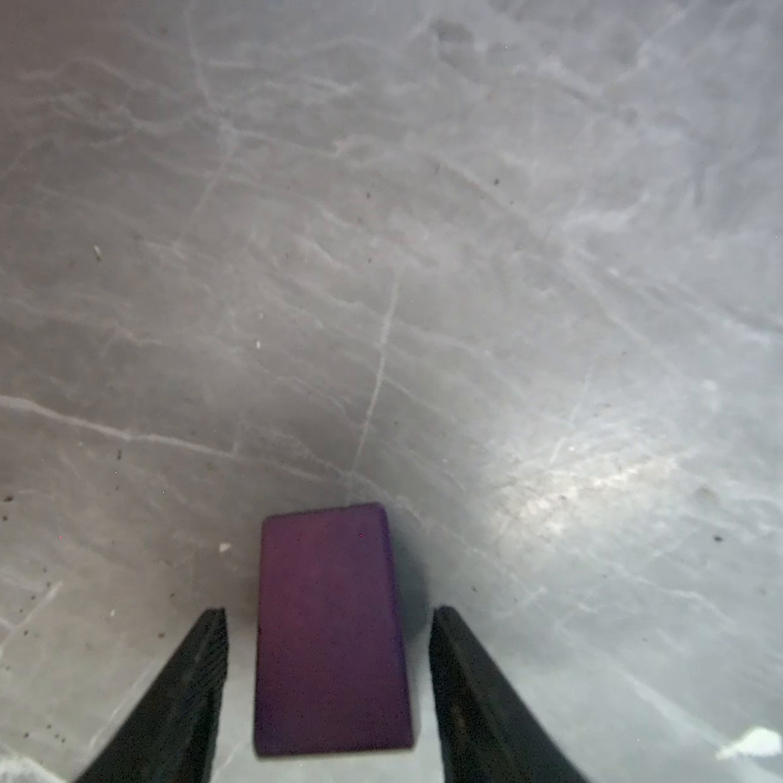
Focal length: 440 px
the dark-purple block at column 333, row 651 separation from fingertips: 12 mm
